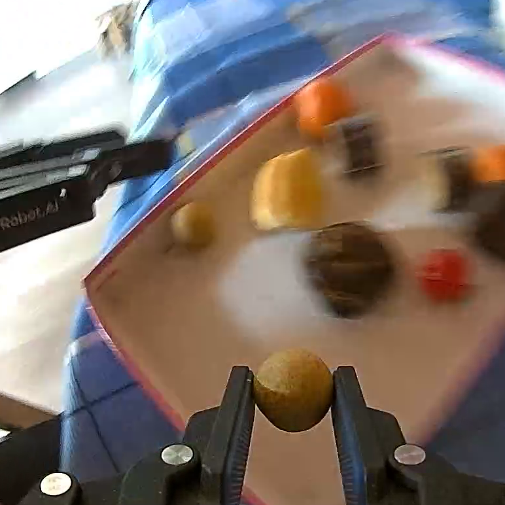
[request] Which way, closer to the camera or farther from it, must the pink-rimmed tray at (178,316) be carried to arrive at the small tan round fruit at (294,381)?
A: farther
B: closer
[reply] B
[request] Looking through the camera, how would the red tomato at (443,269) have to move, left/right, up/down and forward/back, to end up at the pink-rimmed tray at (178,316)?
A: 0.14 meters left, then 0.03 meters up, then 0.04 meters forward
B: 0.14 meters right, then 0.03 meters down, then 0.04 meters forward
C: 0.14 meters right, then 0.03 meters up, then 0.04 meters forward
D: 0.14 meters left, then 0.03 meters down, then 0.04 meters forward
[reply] D
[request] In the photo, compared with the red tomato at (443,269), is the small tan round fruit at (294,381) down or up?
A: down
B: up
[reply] A
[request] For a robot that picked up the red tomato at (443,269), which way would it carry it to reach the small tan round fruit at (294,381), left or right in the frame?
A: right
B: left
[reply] B
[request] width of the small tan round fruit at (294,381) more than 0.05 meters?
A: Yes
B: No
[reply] B
